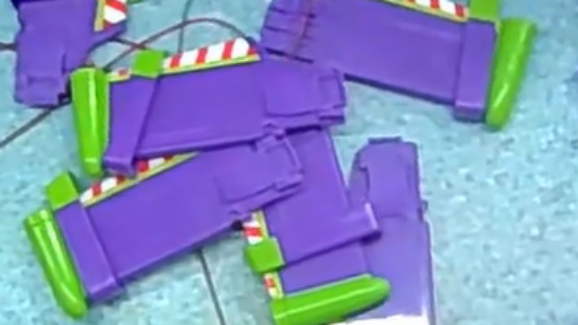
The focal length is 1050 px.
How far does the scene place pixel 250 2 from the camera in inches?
14.68

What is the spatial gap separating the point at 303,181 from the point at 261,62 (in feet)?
0.148

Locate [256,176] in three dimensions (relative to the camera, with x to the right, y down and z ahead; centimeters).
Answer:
(-1.1, 0.5, 34.5)

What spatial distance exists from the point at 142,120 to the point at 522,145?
12.9 centimetres

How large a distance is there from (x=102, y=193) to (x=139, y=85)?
3.9 cm

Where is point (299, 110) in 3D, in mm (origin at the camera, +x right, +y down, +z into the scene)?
(3, -17, 347)

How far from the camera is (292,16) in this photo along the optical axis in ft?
1.196

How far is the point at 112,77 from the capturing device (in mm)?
357

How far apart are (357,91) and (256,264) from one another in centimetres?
7.1

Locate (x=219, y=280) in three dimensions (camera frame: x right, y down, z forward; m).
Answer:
(-0.023, 0.040, 0.353)

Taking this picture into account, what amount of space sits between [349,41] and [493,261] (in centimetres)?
9.0

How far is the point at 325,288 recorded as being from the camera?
33.5 cm

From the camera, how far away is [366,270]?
0.338 metres

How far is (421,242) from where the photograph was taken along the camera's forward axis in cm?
34.5

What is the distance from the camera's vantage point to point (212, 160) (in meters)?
0.350

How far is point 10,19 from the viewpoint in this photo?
37.7 cm

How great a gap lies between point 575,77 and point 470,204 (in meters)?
0.058

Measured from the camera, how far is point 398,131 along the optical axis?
36.0 centimetres
